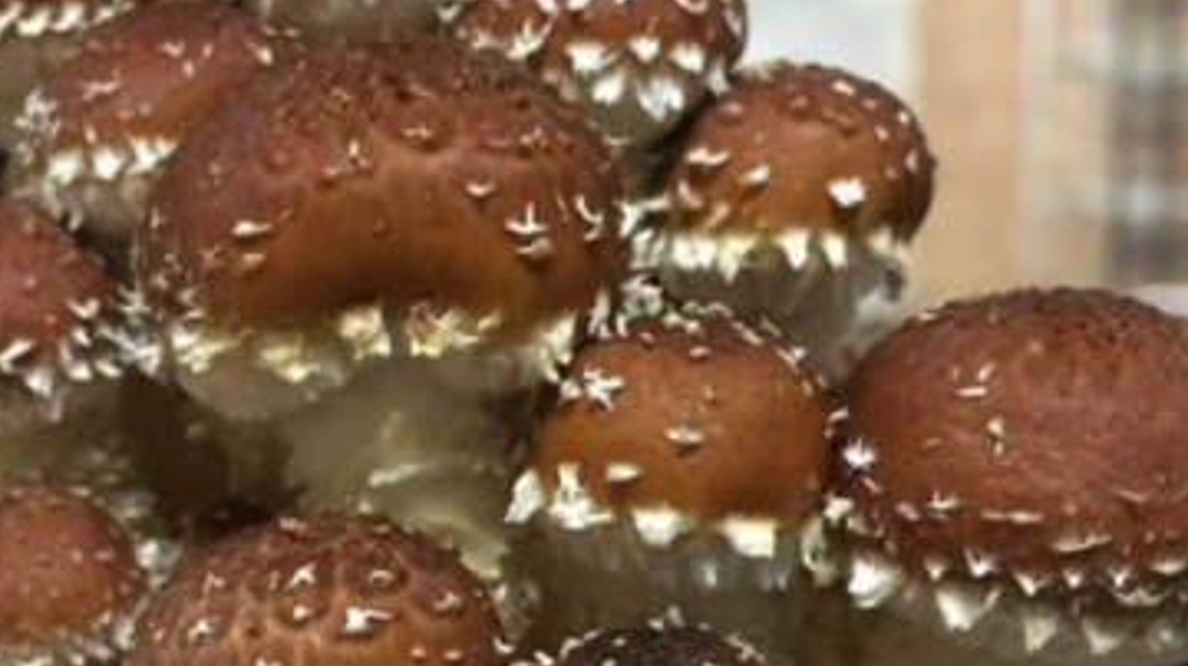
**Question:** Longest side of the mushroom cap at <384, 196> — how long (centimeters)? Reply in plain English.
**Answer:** The physical length of the mushroom cap at <384, 196> comes to roughly 5.4 centimetres.

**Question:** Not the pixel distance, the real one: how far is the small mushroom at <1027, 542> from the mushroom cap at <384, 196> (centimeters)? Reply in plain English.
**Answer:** Measured point to point, the small mushroom at <1027, 542> and the mushroom cap at <384, 196> are 8.3 centimetres apart.

